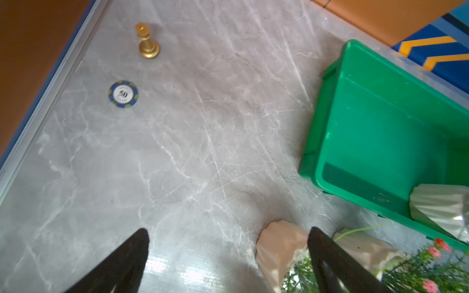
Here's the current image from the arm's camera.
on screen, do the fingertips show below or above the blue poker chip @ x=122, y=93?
Below

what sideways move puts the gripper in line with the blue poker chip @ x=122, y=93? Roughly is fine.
6 in left

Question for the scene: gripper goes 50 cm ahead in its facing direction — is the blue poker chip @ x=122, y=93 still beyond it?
No

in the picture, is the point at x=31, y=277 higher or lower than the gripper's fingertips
Lower

